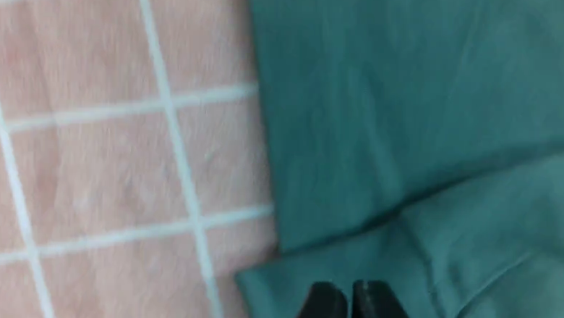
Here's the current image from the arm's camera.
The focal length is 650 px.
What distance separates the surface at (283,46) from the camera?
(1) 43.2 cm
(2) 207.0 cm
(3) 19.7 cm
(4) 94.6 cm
(3) 19.7 cm
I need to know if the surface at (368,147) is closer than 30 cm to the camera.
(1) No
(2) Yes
(2) Yes
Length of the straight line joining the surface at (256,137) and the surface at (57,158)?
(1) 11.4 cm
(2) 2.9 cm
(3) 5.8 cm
(3) 5.8 cm
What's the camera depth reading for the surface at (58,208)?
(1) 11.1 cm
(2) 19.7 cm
(2) 19.7 cm
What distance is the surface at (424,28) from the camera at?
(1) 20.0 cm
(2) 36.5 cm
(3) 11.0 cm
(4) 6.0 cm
(1) 20.0 cm
